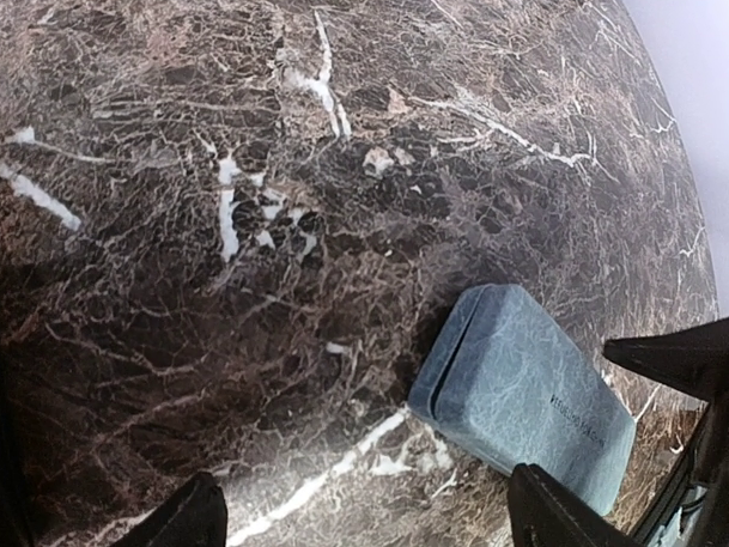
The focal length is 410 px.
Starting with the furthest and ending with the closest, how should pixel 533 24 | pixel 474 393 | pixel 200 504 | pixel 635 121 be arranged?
pixel 635 121 → pixel 533 24 → pixel 474 393 → pixel 200 504

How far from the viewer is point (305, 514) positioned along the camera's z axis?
0.137 metres

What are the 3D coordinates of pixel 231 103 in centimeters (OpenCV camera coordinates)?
(-5.2, -6.6, 14.6)

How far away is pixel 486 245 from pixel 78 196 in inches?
7.19

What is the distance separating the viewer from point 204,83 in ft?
0.461

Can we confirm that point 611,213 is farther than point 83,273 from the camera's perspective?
Yes

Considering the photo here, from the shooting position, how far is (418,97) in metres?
0.196

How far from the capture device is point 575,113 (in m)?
0.285

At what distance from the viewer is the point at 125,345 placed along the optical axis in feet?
0.380

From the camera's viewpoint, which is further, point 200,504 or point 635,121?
point 635,121

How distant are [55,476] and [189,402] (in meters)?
0.056

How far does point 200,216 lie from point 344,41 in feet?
0.369

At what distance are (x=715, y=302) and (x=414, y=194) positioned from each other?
0.595 meters

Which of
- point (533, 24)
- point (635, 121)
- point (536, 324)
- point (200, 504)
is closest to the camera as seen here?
point (200, 504)

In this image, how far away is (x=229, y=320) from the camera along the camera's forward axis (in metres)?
0.135

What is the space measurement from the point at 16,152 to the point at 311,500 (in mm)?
167

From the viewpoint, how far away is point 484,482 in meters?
0.183

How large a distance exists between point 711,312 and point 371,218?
0.585m

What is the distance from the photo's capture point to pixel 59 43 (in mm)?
111

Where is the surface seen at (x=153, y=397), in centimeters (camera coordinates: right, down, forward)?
(-6.9, 4.1, 11.8)

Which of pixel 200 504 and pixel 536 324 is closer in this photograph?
pixel 200 504

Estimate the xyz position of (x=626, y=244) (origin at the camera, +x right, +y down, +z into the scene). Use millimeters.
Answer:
(220, -24, 297)

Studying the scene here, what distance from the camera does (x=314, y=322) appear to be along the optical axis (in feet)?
0.495
